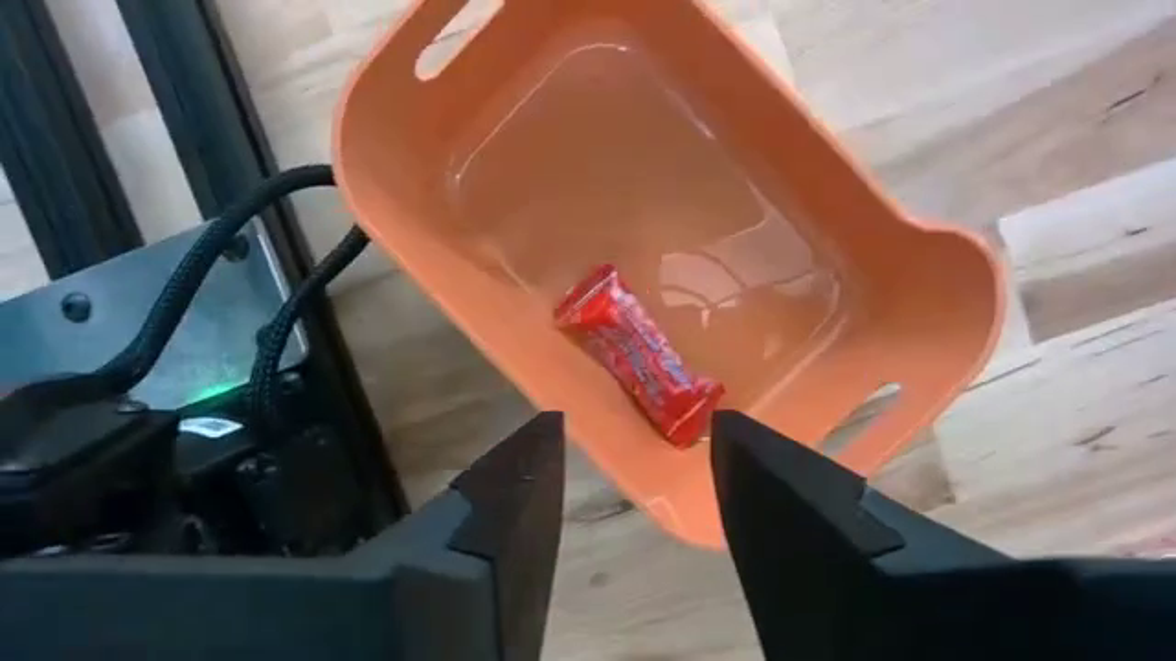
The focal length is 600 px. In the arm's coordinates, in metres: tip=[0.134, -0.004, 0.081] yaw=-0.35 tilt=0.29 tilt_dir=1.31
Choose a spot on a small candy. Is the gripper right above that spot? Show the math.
Small candy: at (601, 314)
Going straight down, the gripper lands at: (630, 377)
Error right in the picture ≈ -0.009 m
Error up in the picture ≈ 0.021 m
Picture right, in the arm's axes = (cos(yaw), sin(yaw)) = (cos(-0.35), sin(-0.35)) = (0.939, -0.343)
Picture up, in the arm's axes = (-sin(yaw), cos(yaw)) = (0.343, 0.939)
Move = error right × picture right + error up × picture up = -0.009 × (0.939, -0.343) + 0.021 × (0.343, 0.939) = (-0.001, 0.023) m
New position = tip + move = (0.134, -0.004) + (-0.001, 0.023) = (0.133, 0.019) m
Distance to move = √((-0.001)² + 0.023²) = 0.023 m
Lined up (within 0.02 m)? 0.023 ≥ 0.02, so no
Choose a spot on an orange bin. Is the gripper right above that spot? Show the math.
Orange bin: at (601, 144)
Going straight down, the gripper lands at: (630, 377)
Error right in the picture ≈ -0.009 m
Error up in the picture ≈ 0.078 m
Picture right, in the arm's axes = (cos(yaw), sin(yaw)) = (cos(-0.35), sin(-0.35)) = (0.939, -0.343)
Picture up, in the arm's axes = (-sin(yaw), cos(yaw)) = (0.343, 0.939)
Move = error right × picture right + error up × picture up = -0.009 × (0.939, -0.343) + 0.078 × (0.343, 0.939) = (0.018, 0.076) m
New position = tip + move = (0.134, -0.004) + (0.018, 0.076) = (0.152, 0.072) m
Distance to move = √(0.018² + 0.076²) = 0.078 m
Lined up (within 0.02 m)? 0.078 ≥ 0.02, so no
